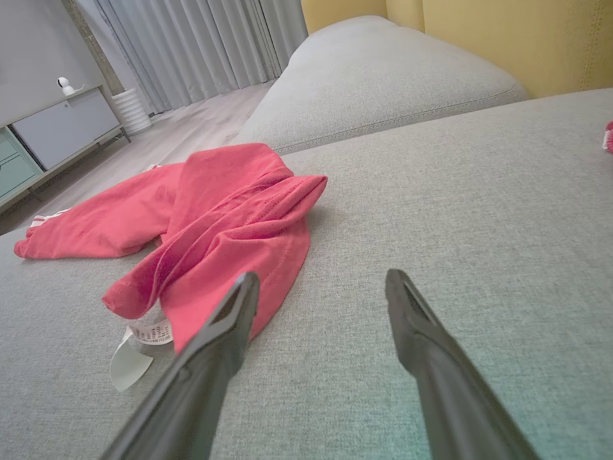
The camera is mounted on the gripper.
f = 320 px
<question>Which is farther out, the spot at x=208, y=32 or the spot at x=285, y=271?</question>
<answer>The spot at x=208, y=32</answer>
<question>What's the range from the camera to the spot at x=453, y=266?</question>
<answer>~16.8cm</answer>
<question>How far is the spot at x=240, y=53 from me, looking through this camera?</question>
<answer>~344.0cm</answer>
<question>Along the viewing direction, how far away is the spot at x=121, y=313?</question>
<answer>~18.2cm</answer>
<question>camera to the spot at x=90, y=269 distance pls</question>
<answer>~28.0cm</answer>
